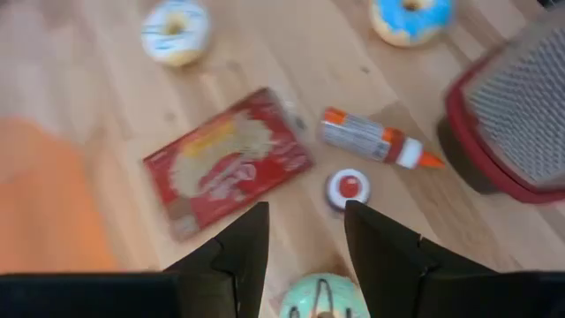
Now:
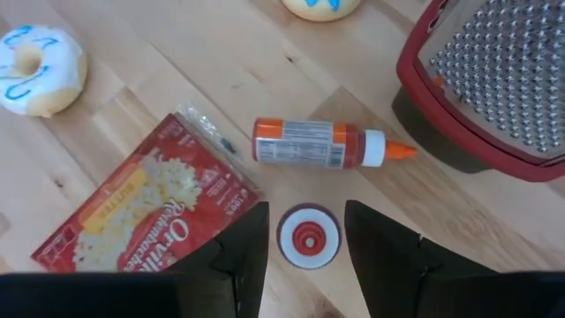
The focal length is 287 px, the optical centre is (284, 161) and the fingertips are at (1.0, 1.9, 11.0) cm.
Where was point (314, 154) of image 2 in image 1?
[364, 144]
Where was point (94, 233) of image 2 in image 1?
[188, 157]
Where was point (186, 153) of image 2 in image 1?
[267, 118]
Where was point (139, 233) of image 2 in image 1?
[219, 166]
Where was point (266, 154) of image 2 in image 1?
[327, 134]
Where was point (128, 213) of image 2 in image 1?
[215, 150]
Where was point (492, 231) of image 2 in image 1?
[488, 246]
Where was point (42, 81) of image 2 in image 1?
[182, 42]
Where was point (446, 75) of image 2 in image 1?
[479, 110]
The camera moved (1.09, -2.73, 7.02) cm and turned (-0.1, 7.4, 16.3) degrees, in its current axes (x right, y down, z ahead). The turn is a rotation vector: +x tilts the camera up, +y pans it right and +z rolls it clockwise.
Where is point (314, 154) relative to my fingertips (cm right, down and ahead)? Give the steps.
Match in image 1: (364, 144)
Lens distortion: small
Without the rotation = (364, 144) rotated by (0.1, -7.4, -16.3) degrees = (318, 128)
Parallax in y = 128 - 154 = -26 px
Pixels from centre = 128 - 161 = -33 px
Depth = (focal length · move down - pixels from centre · move ahead) / parallax = (287 · (-2.73) - (-33) · 7.02) / (-26) = (-783.51 - (-231.66)) / (-26) = -551.85 / (-26) = 21.2 cm
Right of the camera = (x - centre x) · depth / focal length = (314 - 284) · 21.2 / 287 = 2.2 cm
Down from the camera = (y - centre y) · depth / focal length = (154 - 161) · 21.2 / 287 = -0.5 cm
Offset = (right, down, depth) - fingertips = (2.2, -0.5, 21.2) - (1.0, 1.9, 11.0) = (1.2, -2.4, 10.2) cm
Between the fingers? no
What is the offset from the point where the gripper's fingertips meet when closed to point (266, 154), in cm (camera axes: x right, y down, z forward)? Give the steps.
Match in image 1: (327, 134)
Lens distortion: small
Without the rotation = (327, 134) rotated by (0.1, -7.4, -16.3) degrees = (281, 128)
Parallax in y = 128 - 154 = -26 px
Pixels from centre = 128 - 161 = -33 px
Depth = (focal length · move down - pixels from centre · move ahead) / parallax = (287 · (-2.73) - (-33) · 7.02) / (-26) = (-783.51 - (-231.66)) / (-26) = -551.85 / (-26) = 21.2 cm
Right of the camera = (x - centre x) · depth / focal length = (266 - 284) · 21.2 / 287 = -1.3 cm
Down from the camera = (y - centre y) · depth / focal length = (154 - 161) · 21.2 / 287 = -0.5 cm
Offset = (right, down, depth) - fingertips = (-1.3, -0.5, 21.2) - (1.0, 1.9, 11.0) = (-2.3, -2.4, 10.2) cm
Between the fingers? no
